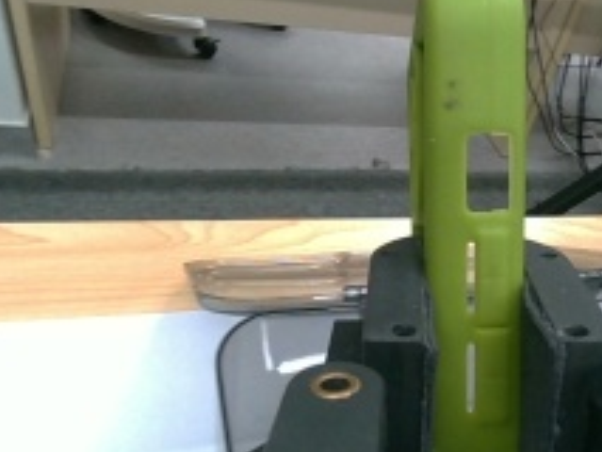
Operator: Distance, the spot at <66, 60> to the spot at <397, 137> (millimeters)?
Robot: 901 millimeters.
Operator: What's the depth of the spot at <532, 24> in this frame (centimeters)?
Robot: 139.0 centimeters.
